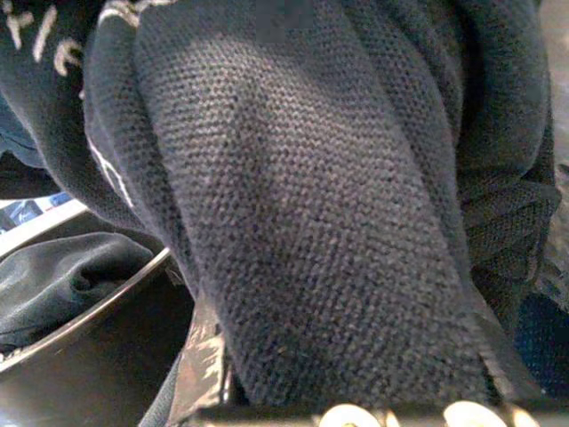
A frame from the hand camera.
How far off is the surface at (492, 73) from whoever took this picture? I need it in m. about 0.07 m
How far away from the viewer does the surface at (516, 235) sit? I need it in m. about 0.09 m
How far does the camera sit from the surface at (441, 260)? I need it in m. about 0.05 m
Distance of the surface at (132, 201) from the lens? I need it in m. about 0.06 m
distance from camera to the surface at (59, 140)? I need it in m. about 0.08 m
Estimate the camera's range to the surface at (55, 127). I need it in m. about 0.07 m
